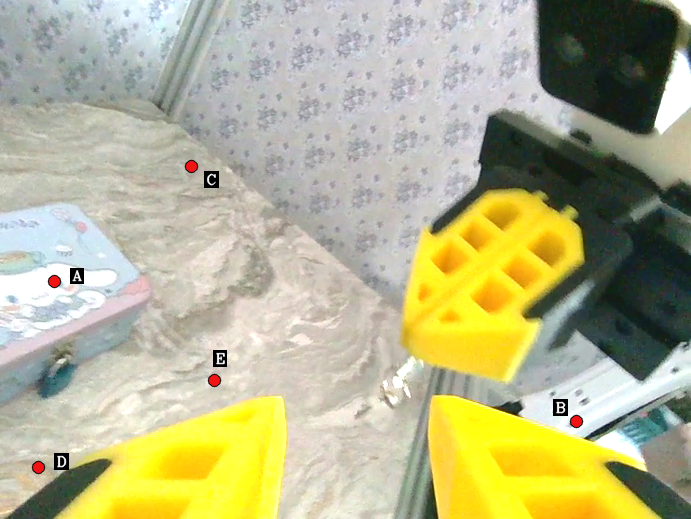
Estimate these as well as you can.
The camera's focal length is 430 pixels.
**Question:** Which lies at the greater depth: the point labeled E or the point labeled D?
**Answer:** That's the point labeled E.

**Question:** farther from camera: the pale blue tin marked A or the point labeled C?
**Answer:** It would be the point labeled C.

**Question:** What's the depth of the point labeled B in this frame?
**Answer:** Close to 432 mm.

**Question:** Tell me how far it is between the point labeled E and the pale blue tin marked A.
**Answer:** Somewhere around 184 mm.

